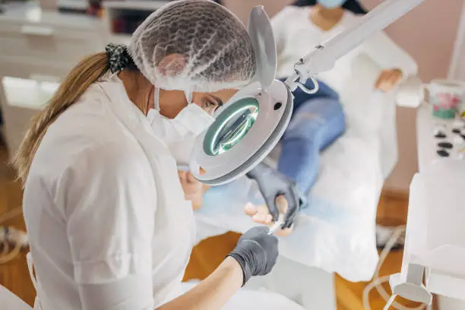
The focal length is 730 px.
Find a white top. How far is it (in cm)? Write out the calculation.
Location: (312, 35)
Edges: (274, 33), (415, 65)
Apparent size = sqrt((415 - 274)**2 + (65 - 33)**2) = 145 px
Real size ~ 42.9 cm
Distance from the camera = focal length * real size / apparent size = 730 * 42.9 / 145 = 216.0 cm
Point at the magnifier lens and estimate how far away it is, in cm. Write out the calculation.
Location: (231, 126)
Edges: (206, 153), (256, 99)
Apparent size = sqrt((256 - 206)**2 + (153 - 99)**2) = 74 px
Real size ~ 12.6 cm
Distance from the camera = focal length * real size / apparent size = 730 * 12.6 / 74 = 124.3 cm
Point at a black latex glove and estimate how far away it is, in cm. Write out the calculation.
Location: (276, 189)
Edges: (257, 165), (295, 216)
Apparent size = sqrt((295 - 257)**2 + (216 - 165)**2) = 64 px
Real size ~ 14.5 cm
Distance from the camera = focal length * real size / apparent size = 730 * 14.5 / 64 = 165.4 cm
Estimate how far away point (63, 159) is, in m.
1.15
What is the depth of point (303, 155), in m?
1.80
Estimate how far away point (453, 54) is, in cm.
231.0
